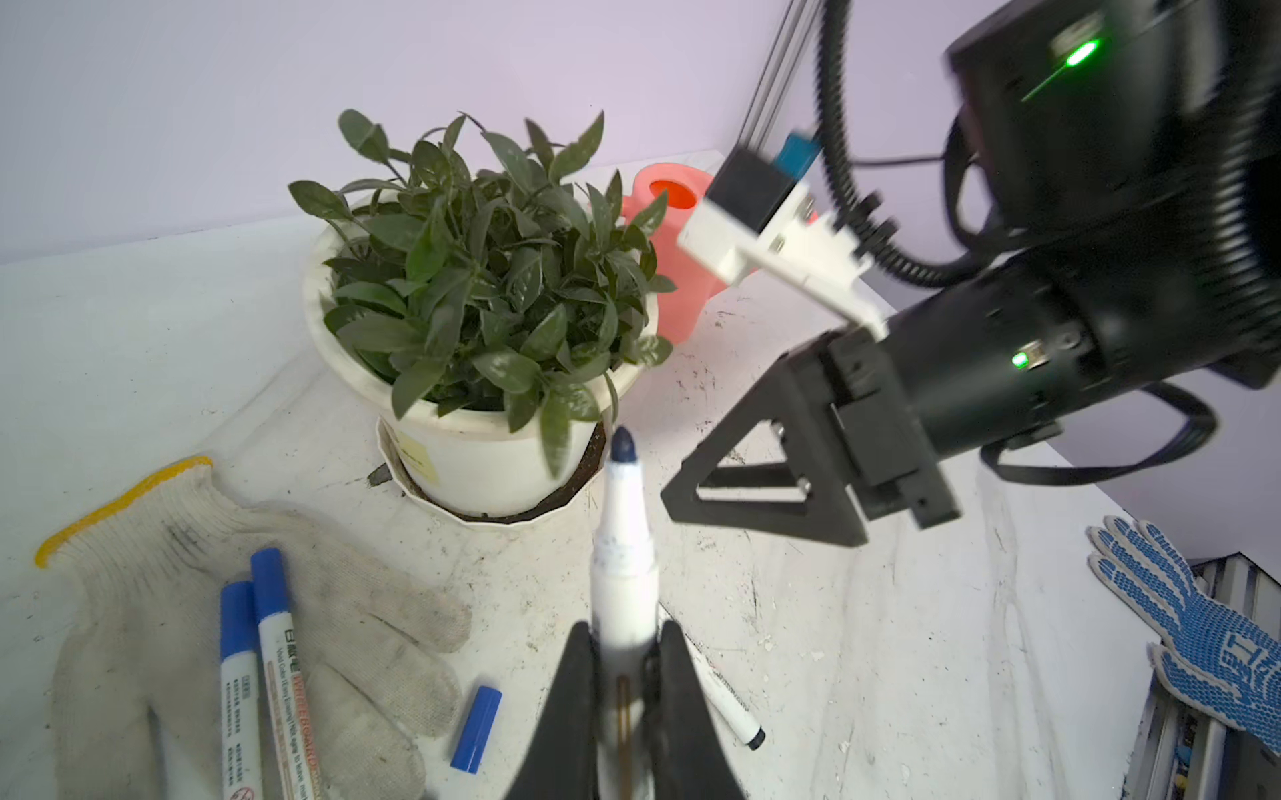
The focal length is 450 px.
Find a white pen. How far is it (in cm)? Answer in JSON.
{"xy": [624, 568], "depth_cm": 8.3}
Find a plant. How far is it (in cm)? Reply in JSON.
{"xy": [491, 290], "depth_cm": 17.9}
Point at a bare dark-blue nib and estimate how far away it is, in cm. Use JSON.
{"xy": [624, 448], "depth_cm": 8.8}
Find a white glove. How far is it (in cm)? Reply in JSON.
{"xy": [153, 554], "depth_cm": 23.9}
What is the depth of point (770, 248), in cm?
17.3
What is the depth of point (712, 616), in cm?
30.1
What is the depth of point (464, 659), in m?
0.26
